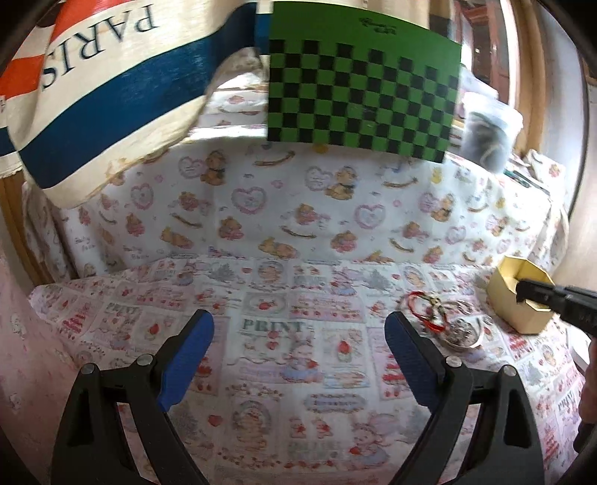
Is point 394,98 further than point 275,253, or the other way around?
point 275,253

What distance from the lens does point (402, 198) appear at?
0.229m

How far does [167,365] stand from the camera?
65mm

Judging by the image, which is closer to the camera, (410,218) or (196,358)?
(196,358)

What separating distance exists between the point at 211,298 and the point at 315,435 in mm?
155

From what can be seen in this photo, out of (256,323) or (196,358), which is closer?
(196,358)

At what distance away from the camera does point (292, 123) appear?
0.167 metres

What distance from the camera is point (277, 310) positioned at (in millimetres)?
205

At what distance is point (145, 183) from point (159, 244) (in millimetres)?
85

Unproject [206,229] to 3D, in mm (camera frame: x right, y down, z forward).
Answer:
(-104, -23, 251)

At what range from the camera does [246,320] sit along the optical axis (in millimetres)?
193

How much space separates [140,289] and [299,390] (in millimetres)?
208

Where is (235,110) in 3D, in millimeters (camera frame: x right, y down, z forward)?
(-83, -189, 265)

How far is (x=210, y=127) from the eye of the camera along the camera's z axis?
24.9cm

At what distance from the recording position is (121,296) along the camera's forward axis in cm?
20.7

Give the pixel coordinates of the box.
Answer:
[511,308]

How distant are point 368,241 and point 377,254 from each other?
0.081 ft

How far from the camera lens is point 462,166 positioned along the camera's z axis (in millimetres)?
202
